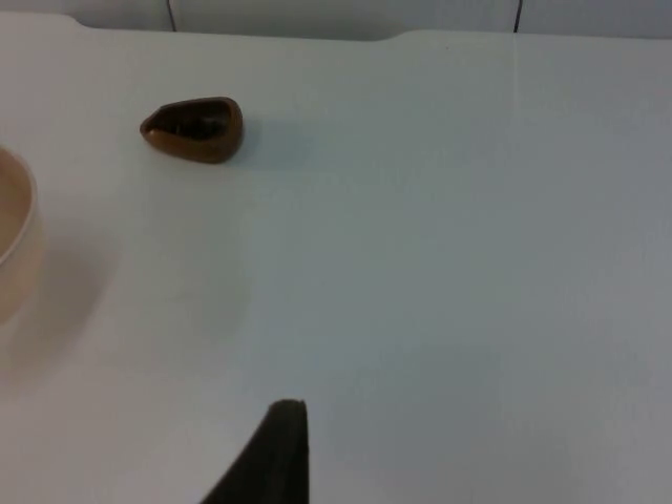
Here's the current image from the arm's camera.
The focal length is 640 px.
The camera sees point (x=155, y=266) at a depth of 0.511 m.
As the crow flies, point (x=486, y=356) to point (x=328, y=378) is 0.111 m.
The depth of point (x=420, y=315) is 0.471 m.
